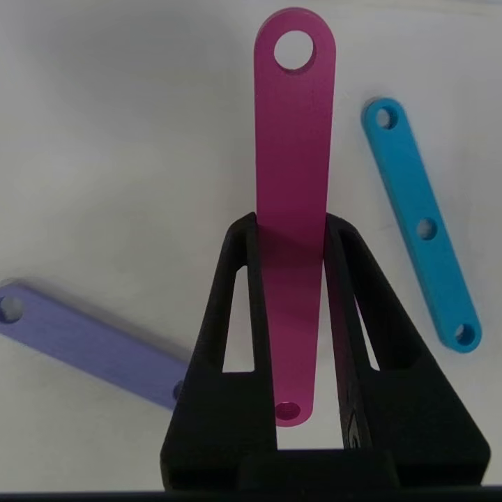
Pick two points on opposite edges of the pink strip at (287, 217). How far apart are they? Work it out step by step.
True span ≈ 1.8 cm
Edges: (256, 217), (325, 217)
Span in pixels = 325 - 256 = 69 px
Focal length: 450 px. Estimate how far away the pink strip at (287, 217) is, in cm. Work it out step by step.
Distance from the camera = focal length × true span / span in pixels = 450 × 1.8 / 69 = 11.7 cm
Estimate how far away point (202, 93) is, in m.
0.183
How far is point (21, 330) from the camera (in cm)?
16.2
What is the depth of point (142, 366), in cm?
17.2
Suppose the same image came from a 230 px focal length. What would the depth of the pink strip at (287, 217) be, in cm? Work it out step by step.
Distance from the camera = focal length × true span / span in pixels = 230 × 1.8 / 69 = 6.0 cm
